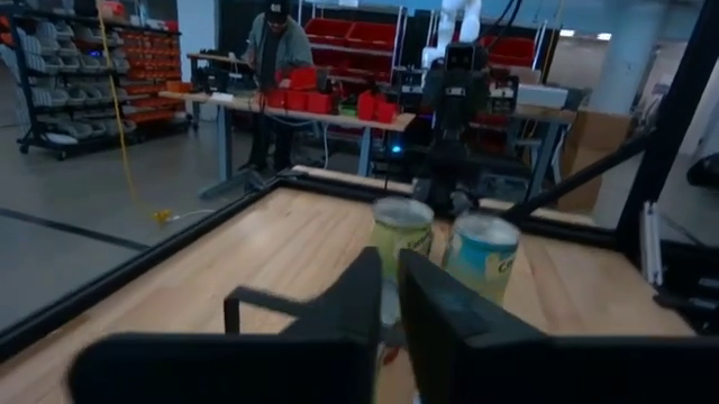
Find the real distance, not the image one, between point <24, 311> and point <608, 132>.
389.0 cm
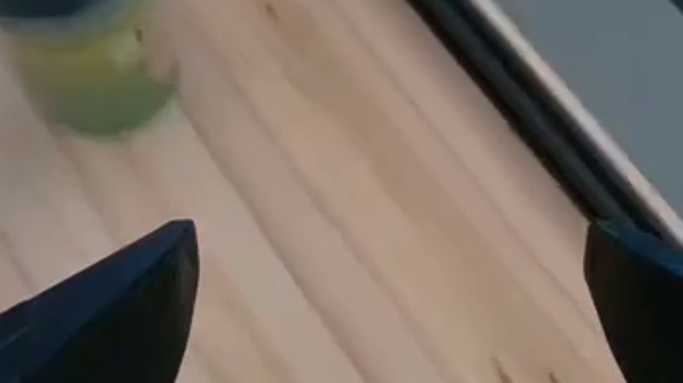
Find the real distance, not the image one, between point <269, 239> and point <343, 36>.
11.5 cm
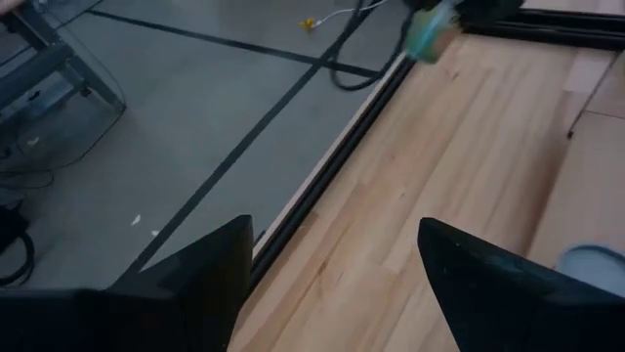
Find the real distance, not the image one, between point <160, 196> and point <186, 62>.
140.7 cm
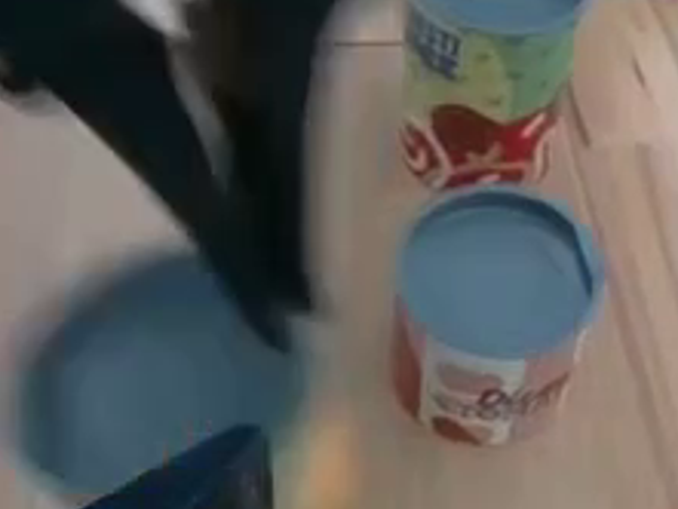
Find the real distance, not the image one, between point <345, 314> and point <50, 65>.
21.0 cm
